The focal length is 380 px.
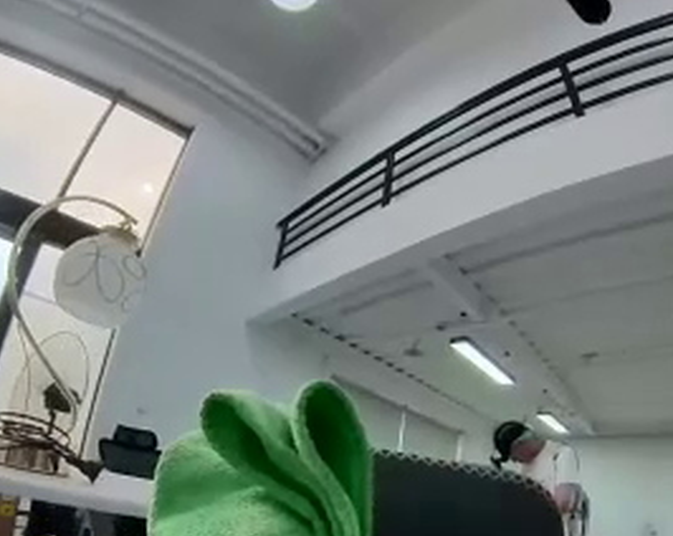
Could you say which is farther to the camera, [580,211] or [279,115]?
[279,115]

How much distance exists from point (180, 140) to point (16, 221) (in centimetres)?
214.3

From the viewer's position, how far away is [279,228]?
15.419ft

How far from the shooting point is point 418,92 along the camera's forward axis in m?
4.11

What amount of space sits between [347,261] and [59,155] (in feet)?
10.23

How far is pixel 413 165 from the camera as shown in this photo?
3298 mm

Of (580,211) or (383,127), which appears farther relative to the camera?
(383,127)

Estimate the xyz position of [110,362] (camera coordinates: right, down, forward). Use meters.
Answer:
(-1.974, 0.709, 2.958)

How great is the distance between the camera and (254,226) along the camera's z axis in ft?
14.72

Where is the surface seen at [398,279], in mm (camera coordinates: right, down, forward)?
(533, 87, 3395)

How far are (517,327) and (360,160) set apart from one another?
7.632 feet

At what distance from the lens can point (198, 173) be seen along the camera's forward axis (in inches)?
169.96

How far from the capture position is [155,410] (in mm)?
3026

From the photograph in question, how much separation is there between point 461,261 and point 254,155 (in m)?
2.98

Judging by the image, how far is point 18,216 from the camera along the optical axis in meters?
3.02

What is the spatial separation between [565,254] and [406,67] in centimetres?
265.2

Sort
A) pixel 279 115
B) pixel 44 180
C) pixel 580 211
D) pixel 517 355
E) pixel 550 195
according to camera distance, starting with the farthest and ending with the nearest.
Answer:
pixel 279 115 → pixel 517 355 → pixel 44 180 → pixel 580 211 → pixel 550 195

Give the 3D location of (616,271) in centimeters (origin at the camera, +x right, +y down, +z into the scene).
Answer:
(210.5, -11.3, 269.8)

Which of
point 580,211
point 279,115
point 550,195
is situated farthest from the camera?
point 279,115

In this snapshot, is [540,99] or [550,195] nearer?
[550,195]

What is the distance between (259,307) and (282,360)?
2.256ft

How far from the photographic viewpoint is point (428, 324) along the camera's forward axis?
13.100 ft

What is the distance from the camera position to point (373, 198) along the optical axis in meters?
3.61
